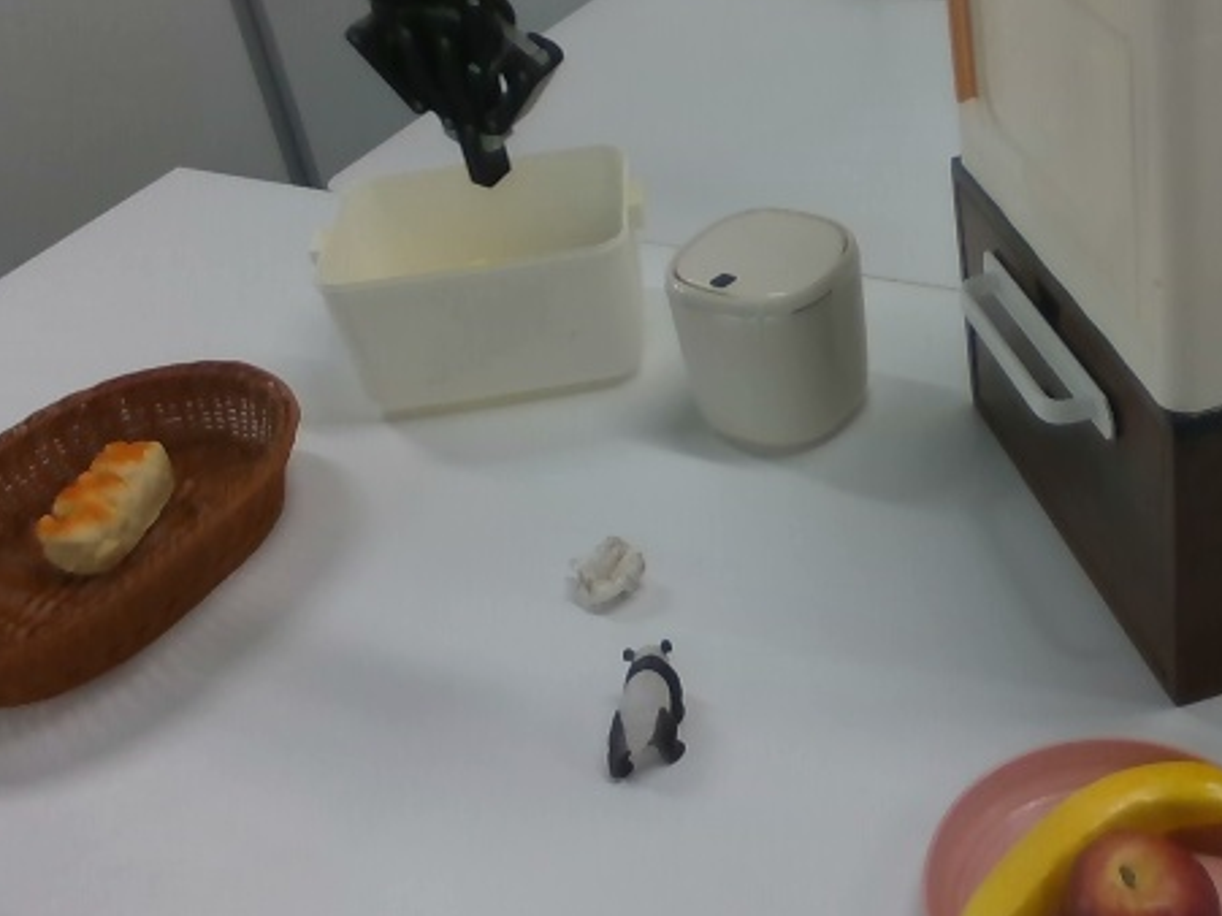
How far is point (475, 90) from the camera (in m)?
0.869
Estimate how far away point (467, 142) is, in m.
0.898
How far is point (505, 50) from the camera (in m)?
0.844
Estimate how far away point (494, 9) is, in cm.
83.3
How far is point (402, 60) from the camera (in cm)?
89.0
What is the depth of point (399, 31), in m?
0.850
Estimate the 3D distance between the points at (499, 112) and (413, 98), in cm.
6.0
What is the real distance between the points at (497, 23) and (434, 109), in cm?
9.0
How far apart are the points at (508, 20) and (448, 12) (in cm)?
3.0
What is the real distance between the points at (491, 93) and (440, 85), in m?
0.029
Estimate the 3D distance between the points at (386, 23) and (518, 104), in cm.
8.5
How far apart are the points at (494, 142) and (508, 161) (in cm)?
1.8
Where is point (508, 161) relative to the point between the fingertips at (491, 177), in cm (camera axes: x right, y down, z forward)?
1.1, -0.8, -1.2
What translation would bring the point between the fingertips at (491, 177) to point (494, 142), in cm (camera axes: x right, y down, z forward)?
0.7, -1.6, -2.8
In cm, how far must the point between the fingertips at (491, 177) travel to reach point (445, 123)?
4.6
